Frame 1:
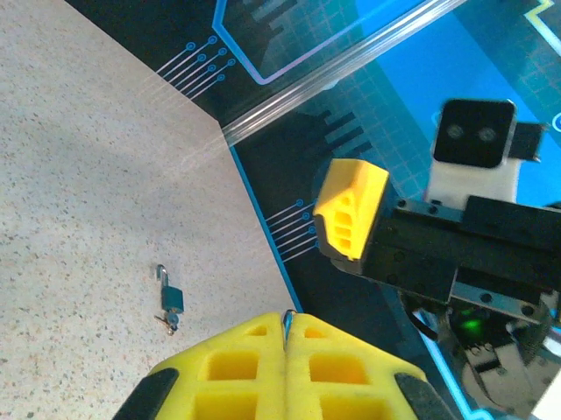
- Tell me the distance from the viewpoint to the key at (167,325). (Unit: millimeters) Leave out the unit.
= 347
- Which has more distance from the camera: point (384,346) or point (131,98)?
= point (384,346)
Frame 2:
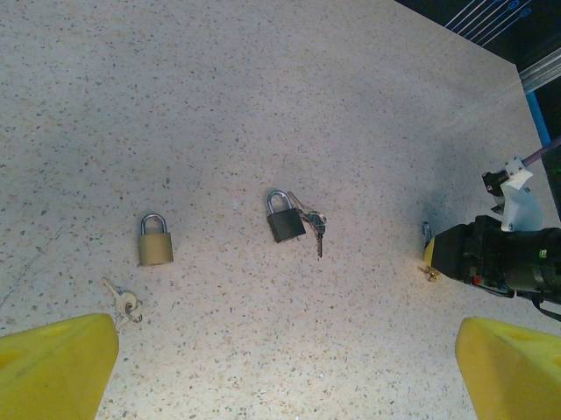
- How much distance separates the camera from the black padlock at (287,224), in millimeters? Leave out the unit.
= 329
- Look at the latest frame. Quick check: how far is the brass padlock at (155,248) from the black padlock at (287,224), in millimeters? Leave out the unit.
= 122
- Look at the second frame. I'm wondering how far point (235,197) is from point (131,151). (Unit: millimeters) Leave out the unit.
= 99
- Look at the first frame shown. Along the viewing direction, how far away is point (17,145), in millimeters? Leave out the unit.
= 291
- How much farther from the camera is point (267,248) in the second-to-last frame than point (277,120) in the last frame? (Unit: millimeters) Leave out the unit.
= 356
